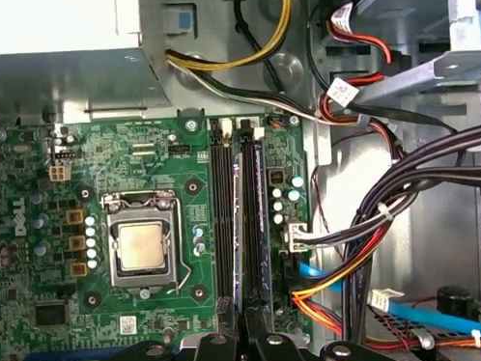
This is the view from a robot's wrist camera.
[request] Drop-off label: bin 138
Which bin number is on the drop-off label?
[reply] The drop-off label says bin 138.
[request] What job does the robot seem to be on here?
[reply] It looks like it's working on the inside of an open desktop computer, with the gripper near the memory slots.
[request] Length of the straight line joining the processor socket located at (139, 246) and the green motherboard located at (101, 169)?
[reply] Around 6.0 cm.
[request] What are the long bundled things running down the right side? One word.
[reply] Cables
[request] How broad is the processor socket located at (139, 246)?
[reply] Around 4.8 cm.
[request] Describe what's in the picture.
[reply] An open computer case with a green circuit board, a bare processor in its socket, memory slots, bundled cables on the right and a dark gripper at the bottom edge.
